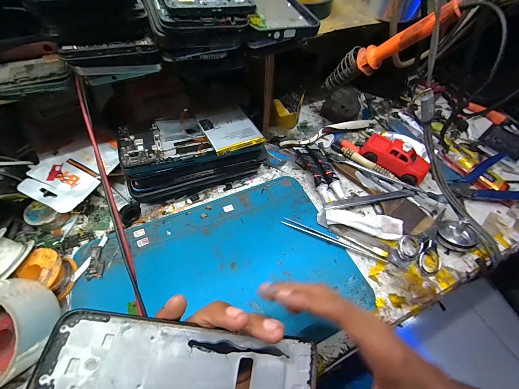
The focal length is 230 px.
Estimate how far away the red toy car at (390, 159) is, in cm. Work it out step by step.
Edge pixels: (367, 139), (425, 175)
Real size parallel to the image plane ~ 10.1 cm
Size in pixels = sqrt((425 - 367)**2 + (175 - 139)**2) = 68 px
Distance from the camera = focal length * real size / size in pixels = 230 * 10.1 / 68 = 34.2 cm
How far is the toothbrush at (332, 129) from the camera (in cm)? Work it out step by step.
Edge pixels: (280, 147), (373, 120)
Real size parallel to the image plane ~ 16.2 cm
Size in pixels = sqrt((373 - 280)**2 + (147 - 120)**2) = 97 px
Distance from the camera = focal length * real size / size in pixels = 230 * 16.2 / 97 = 38.4 cm
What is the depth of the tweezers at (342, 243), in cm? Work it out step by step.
Edge pixels: (282, 220), (388, 262)
Real size parallel to the image plane ~ 14.0 cm
Size in pixels = sqrt((388 - 282)**2 + (262 - 220)**2) = 114 px
Distance from the camera = focal length * real size / size in pixels = 230 * 14.0 / 114 = 28.2 cm
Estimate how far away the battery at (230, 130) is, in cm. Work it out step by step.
Edge pixels: (196, 116), (265, 140)
Real size parallel to the image plane ~ 9.1 cm
Size in pixels = sqrt((265 - 196)**2 + (140 - 116)**2) = 73 px
Distance from the camera = focal length * real size / size in pixels = 230 * 9.1 / 73 = 28.7 cm
